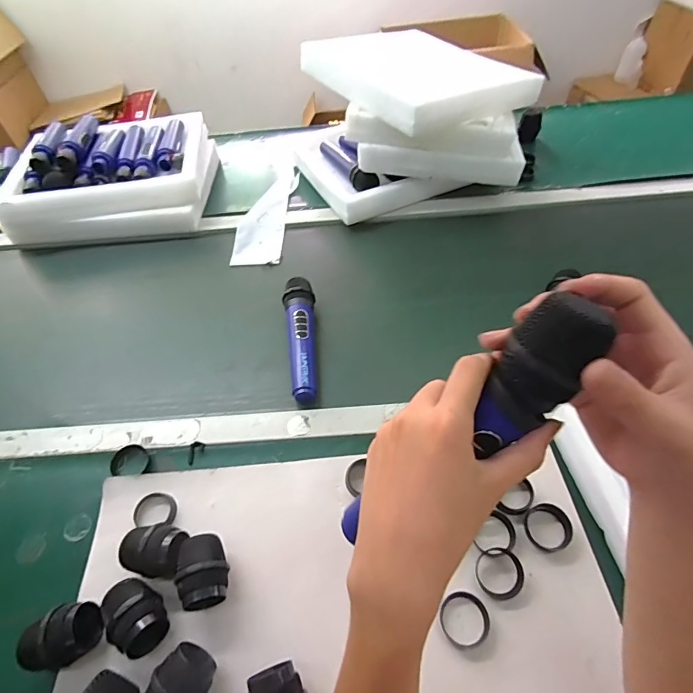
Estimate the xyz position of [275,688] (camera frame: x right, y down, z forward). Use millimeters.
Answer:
(-58, 278, 344)

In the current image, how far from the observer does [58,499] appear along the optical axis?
19.15 inches

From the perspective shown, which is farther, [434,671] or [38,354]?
[38,354]

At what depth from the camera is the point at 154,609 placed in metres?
0.387

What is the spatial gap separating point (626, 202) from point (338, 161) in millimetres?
562

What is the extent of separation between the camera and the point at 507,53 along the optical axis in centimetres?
190.7

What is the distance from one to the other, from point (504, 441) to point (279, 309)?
465mm

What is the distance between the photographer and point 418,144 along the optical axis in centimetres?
72.3

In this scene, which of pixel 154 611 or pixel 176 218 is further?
pixel 176 218

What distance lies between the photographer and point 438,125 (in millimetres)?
689

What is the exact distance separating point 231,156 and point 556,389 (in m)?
0.983

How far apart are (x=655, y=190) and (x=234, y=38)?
95.86 inches

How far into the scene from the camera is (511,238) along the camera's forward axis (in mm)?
770

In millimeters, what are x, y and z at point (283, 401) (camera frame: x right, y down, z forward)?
(-82, 72, 552)

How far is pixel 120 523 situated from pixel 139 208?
1.846 ft

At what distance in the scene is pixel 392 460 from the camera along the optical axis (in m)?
0.232

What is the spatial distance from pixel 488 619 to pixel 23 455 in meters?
0.554

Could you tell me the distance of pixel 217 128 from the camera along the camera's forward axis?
100.12 inches

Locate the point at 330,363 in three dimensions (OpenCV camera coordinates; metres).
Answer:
(-0.023, 0.025, 0.617)

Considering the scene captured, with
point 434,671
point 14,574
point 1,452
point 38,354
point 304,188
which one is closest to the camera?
point 434,671

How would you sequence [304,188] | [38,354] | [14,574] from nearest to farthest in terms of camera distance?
[14,574] < [38,354] < [304,188]

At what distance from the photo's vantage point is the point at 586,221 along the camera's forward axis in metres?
0.803
